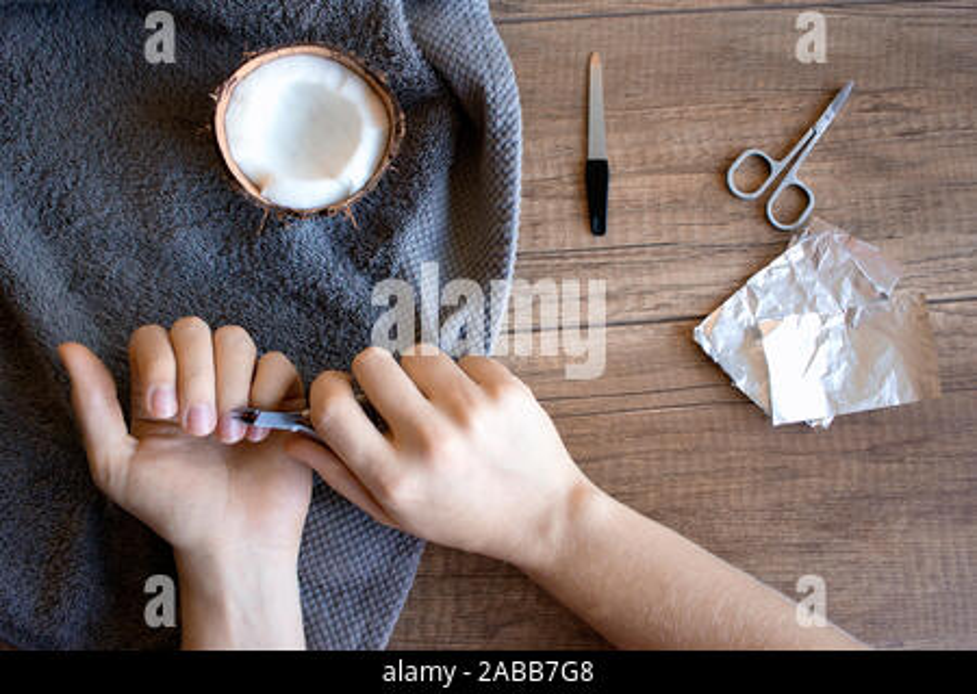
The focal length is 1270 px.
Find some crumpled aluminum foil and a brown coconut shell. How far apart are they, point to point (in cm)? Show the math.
Crumpled aluminum foil: at (823, 332), depth ≈ 78.9 cm
Brown coconut shell: at (350, 66), depth ≈ 71.5 cm
Gap in the image plane ≈ 32.3 cm
Depth gap = 78.9 − 71.5 = 7.4 cm
Total distance = √(gap in the image plane² + depth gap²) = √(32.3² + 7.4²) = 33.1 cm
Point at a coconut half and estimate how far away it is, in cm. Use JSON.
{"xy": [307, 129], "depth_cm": 72.9}
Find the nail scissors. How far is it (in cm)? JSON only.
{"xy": [787, 163], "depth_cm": 80.6}
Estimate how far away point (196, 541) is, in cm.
69.5
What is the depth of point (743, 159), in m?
0.808
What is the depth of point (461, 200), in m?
0.782
